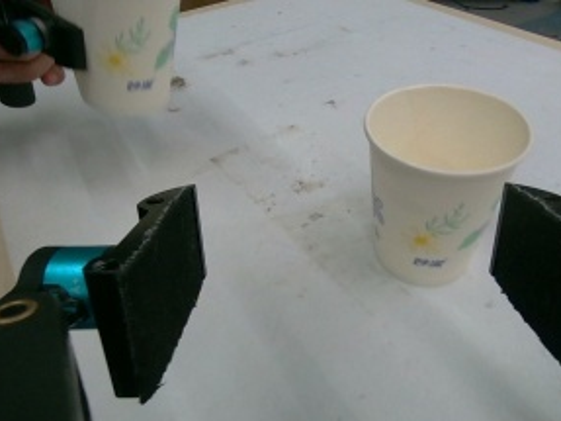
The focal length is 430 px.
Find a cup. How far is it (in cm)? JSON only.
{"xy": [448, 136], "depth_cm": 21.8}
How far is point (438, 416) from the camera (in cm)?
17.4
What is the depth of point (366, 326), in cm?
20.6
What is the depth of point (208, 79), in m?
0.409
